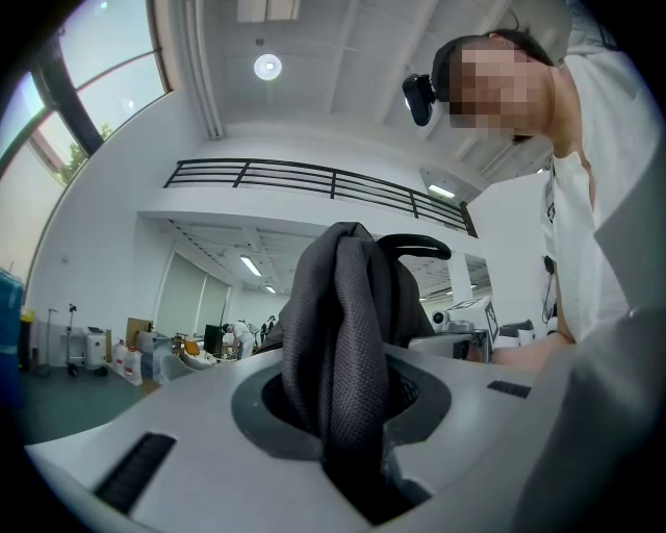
Q: how far is it point column 218, row 218 to point column 465, row 230
[m] Format: JSON
A: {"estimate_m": 4.61}
Q: how far is it point column 314, row 172 to point column 357, row 208
[m] Format: JSON
A: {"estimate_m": 1.06}
Q: how far is it point column 222, row 192 to point column 314, row 169
[m] Format: JSON
A: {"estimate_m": 1.46}
Q: Is distance camera to point column 314, row 169 smaller than 3.2 m? Format: JSON
A: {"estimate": true}
Q: Report the depth value at point column 357, row 208. [m] Format: JSON
A: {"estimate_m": 2.07}
Q: quick q: point column 464, row 288 under 1 m from the cam? Format: JSON
A: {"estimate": false}
Q: Quick one: depth of point column 465, row 230 (m)? Format: JSON
A: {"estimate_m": 2.86}
Q: How far is point column 218, row 218 from me, looking through this camera (m)? Format: JSON
A: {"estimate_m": 1.73}
